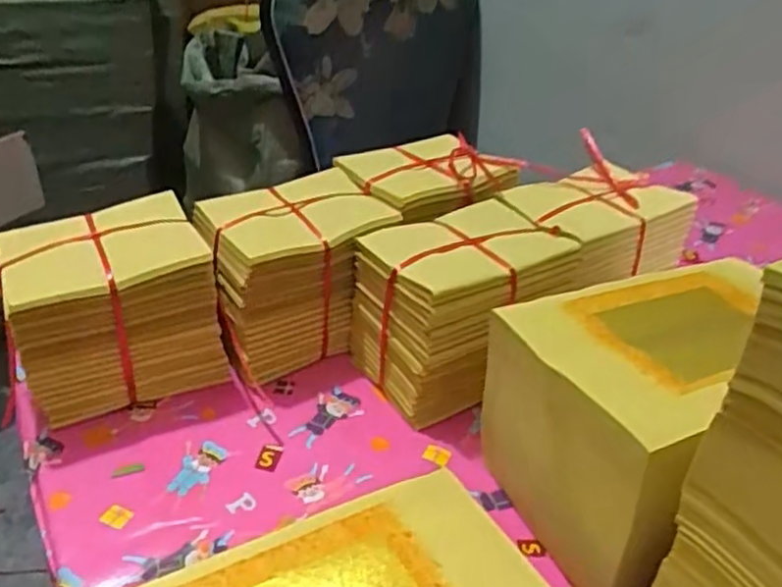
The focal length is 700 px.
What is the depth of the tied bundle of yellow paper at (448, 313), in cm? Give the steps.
Edge pixels: (354, 274), (578, 274)
Actual size ≈ 20.7 cm
Apparent size = 578 − 354 = 224 px
Distance from the camera = focal length × actual size ÷ apparent size = 700 × 20.7 ÷ 224 = 64.7 cm
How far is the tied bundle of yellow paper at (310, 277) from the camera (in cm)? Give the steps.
Edge pixels: (213, 269), (403, 217)
Actual size ≈ 19.3 cm
Apparent size = √((403 − 213)² + (269 − 217)²) = 197 px
Distance from the camera = focal length × actual size ÷ apparent size = 700 × 19.3 ÷ 197 = 68.6 cm
